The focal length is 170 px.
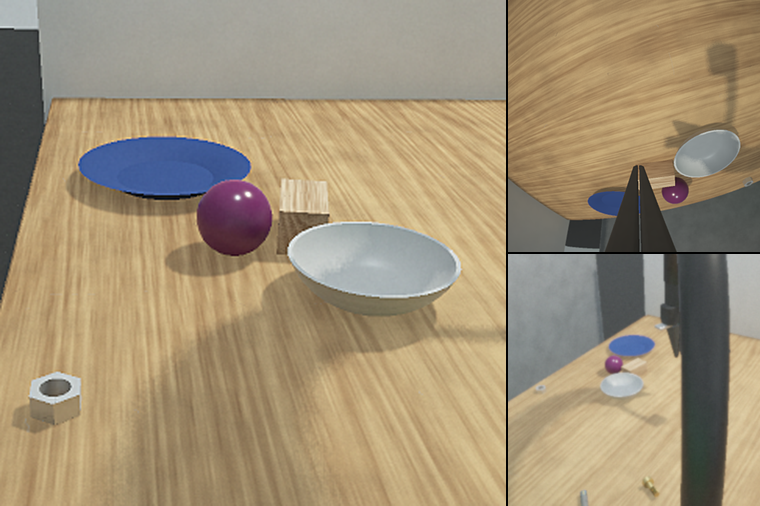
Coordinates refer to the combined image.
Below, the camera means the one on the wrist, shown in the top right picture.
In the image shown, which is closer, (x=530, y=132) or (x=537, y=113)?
(x=537, y=113)

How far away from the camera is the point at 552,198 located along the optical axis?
1.403ft

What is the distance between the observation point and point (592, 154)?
0.297 meters

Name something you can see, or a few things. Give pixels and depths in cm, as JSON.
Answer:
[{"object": "bowl", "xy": [707, 152], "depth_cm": 28.8}, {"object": "nut", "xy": [747, 181], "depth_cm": 35.5}, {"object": "block", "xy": [659, 173], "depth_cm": 28.6}, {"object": "ball", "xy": [676, 191], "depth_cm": 29.8}, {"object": "plate", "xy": [607, 202], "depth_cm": 41.2}]

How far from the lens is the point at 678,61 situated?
0.628ft

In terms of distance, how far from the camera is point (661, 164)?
11.80 inches

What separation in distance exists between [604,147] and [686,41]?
206 mm

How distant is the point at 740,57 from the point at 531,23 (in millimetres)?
270

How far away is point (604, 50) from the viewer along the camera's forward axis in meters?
0.184

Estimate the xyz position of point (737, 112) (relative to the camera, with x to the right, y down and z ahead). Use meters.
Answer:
(0.165, -0.021, 0.237)

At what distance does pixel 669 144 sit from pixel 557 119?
187mm

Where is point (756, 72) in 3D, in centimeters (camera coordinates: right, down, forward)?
(17.6, -7.6, 19.2)

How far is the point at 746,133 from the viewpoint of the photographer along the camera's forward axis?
265 mm

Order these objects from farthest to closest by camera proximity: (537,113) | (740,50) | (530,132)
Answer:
(530,132), (537,113), (740,50)

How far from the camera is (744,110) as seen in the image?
233 mm

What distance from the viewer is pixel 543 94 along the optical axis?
0.220 meters

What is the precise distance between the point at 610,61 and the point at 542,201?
0.486m
